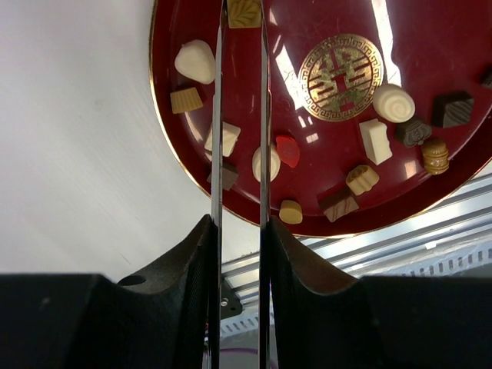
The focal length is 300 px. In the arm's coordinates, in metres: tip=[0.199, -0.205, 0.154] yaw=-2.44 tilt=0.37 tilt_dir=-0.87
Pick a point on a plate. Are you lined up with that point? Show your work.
Plate: at (429, 48)
Spot straight below the gripper: (240, 132)
Error right in the picture: about 0.149 m
Error up in the picture: about 0.071 m
Picture right, in the arm's axes = (cos(yaw), sin(yaw)) = (cos(-2.44), sin(-2.44)) = (-0.764, -0.645)
Picture up, in the arm's axes = (-sin(yaw), cos(yaw)) = (0.645, -0.764)
Move = error right * picture right + error up * picture up = 0.149 * (-0.764, -0.645) + 0.071 * (0.645, -0.764) = (-0.068, -0.150) m
Target = tip + move = (0.199, -0.205) + (-0.068, -0.150) = (0.131, -0.355) m
Length of the move = sqrt((-0.068)^2 + (-0.150)^2) = 0.165 m
Lined up (within 0.02 m)? 0.165 >= 0.02, so no
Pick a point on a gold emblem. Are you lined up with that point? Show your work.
Gold emblem: at (340, 73)
Spot straight below the gripper: (240, 132)
Error right in the picture: about 0.082 m
Error up in the picture: about 0.051 m
Picture right, in the arm's axes = (cos(yaw), sin(yaw)) = (cos(-2.44), sin(-2.44)) = (-0.764, -0.645)
Picture up, in the arm's axes = (-sin(yaw), cos(yaw)) = (0.645, -0.764)
Move = error right * picture right + error up * picture up = 0.082 * (-0.764, -0.645) + 0.051 * (0.645, -0.764) = (-0.030, -0.092) m
Target = tip + move = (0.199, -0.205) + (-0.030, -0.092) = (0.169, -0.297) m
Length of the move = sqrt((-0.030)^2 + (-0.092)^2) = 0.097 m
Lined up (within 0.02 m)? 0.097 >= 0.02, so no
